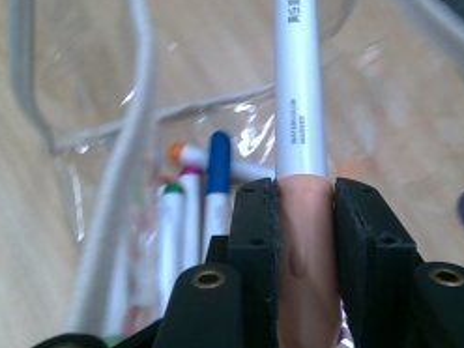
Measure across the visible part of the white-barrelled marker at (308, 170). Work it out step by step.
Real span ≈ 1.2 cm
Opposite edges: (277, 171), (326, 170)
Span in the image = √((326 - 277)² + (171 - 170)²) = 49 px
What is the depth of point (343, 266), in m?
0.087
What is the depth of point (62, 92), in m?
0.309
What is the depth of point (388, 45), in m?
0.393
